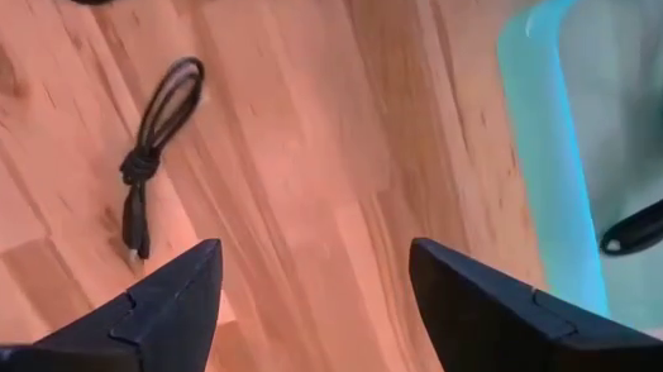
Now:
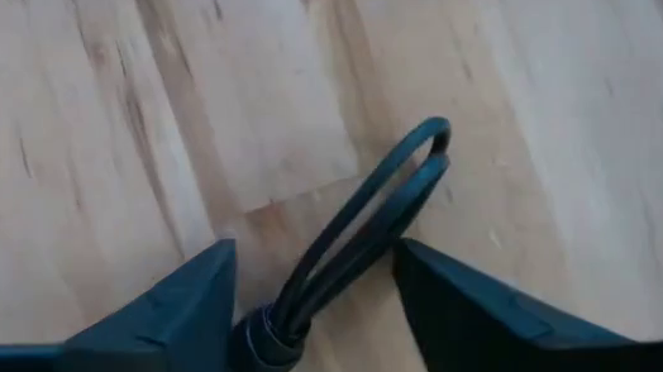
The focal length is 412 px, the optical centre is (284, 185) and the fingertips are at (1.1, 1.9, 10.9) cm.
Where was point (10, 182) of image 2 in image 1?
[45, 110]
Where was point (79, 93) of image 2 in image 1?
[71, 62]
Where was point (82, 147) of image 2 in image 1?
[78, 91]
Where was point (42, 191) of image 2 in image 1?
[62, 115]
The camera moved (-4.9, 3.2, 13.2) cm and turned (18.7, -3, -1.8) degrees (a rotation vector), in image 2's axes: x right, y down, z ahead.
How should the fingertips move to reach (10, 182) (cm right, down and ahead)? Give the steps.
In image 1: (45, 110)
Lens distortion: small
Corrected for the turn = (45, 110) rotated by (-18.7, 3, 1.8) degrees = (75, 239)
Disparity in x = 75 - 10 = 65 px
Pixels from centre = 75 - 284 = -209 px
Depth = (focal length * move right - pixels from centre * move ahead) / disparity = (412 * (-4.9) - (-209) * 13.2) / 65 = (-2018.8 - (-2758.8)) / 65 = 740 / 65 = 11.4 cm
Right of the camera = (x - centre x) * depth / focal length = (10 - 284) * 11.4 / 412 = -7.6 cm
Down from the camera = (y - centre y) * depth / focal length = (182 - 185) * 11.4 / 412 = -0.1 cm
From the fingertips = (right, down, depth) - fingertips = (-7.6, -0.1, 11.4) - (1.1, 1.9, 10.9) = (-8.7, -2.0, 0.5) cm
Between the fingers? no
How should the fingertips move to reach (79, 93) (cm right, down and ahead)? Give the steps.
In image 1: (71, 62)
Lens distortion: small
Corrected for the turn = (71, 62) rotated by (-18.7, 3, 1.8) degrees = (108, 195)
Disparity in y = 195 - 93 = 102 px
Pixels from centre = 195 - 185 = 10 px
Depth = (focal length * move down - pixels from centre * move ahead) / disparity = (412 * 3.2 - 10 * 13.2) / 102 = (1318.4 - 132) / 102 = 1186.4 / 102 = 11.6 cm
Right of the camera = (x - centre x) * depth / focal length = (79 - 284) * 11.6 / 412 = -5.8 cm
Down from the camera = (y - centre y) * depth / focal length = (93 - 185) * 11.6 / 412 = -2.6 cm
From the fingertips = (right, down, depth) - fingertips = (-5.8, -2.6, 11.6) - (1.1, 1.9, 10.9) = (-6.9, -4.5, 0.7) cm
Between the fingers? no
